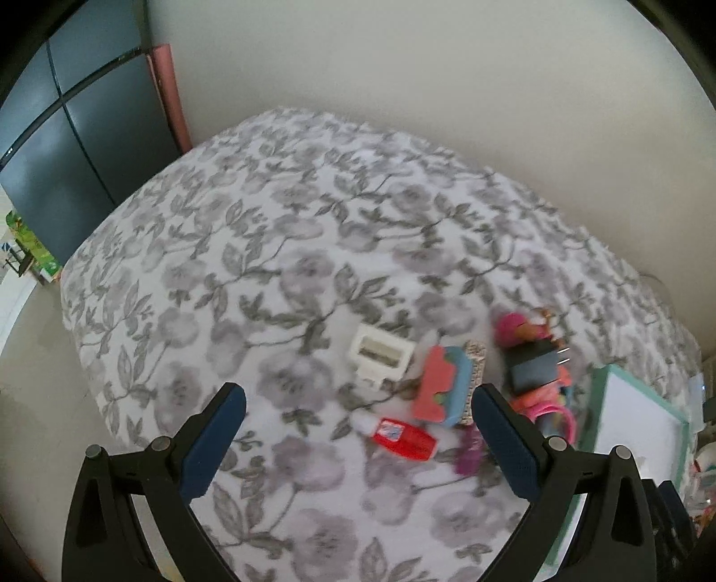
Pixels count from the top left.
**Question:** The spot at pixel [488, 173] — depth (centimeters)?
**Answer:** Approx. 40.9 centimeters

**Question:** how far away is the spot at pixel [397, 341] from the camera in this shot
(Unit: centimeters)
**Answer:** Approx. 22.8 centimeters

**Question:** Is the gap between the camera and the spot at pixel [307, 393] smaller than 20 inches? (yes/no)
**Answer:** Yes

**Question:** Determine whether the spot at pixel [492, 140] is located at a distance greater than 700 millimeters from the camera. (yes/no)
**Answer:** No

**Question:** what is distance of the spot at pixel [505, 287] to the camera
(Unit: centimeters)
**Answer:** Approx. 29.0 centimeters

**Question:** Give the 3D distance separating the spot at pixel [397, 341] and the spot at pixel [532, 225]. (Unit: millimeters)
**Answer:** Approx. 306 millimeters

